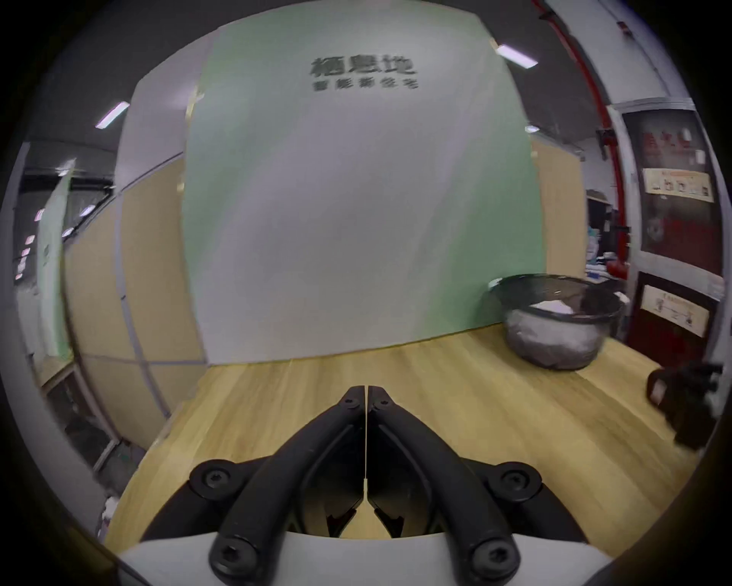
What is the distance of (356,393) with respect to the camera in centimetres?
10.0

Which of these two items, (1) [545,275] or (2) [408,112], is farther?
(1) [545,275]

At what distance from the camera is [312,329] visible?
1.805 ft

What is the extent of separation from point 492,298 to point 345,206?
48.7cm

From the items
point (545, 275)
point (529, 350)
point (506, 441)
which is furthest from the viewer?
point (545, 275)

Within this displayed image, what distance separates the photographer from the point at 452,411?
0.334 metres

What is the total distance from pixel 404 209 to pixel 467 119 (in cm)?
36.8

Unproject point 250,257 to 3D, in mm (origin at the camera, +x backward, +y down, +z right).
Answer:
(-496, -93, -294)

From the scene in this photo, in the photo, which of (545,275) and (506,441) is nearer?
(506,441)

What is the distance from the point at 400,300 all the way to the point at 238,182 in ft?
1.735

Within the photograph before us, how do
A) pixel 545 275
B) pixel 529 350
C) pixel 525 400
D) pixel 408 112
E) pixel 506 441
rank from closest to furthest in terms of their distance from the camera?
pixel 506 441 → pixel 525 400 → pixel 529 350 → pixel 408 112 → pixel 545 275

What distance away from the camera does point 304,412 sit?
379 mm

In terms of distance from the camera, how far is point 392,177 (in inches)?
19.19

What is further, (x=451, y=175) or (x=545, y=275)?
(x=545, y=275)

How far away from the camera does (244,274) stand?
0.503 metres

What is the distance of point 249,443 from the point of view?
29.4 centimetres

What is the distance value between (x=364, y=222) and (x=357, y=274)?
0.129 meters

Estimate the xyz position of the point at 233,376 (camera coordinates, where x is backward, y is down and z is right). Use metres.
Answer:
(-0.499, 0.227, -0.367)

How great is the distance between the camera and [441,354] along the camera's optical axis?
1.703 ft

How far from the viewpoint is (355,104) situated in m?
0.432

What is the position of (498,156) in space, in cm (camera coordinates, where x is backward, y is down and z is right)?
(-48.5, -41.1, 39.3)

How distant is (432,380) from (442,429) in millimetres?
135

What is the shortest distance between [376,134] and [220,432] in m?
0.765
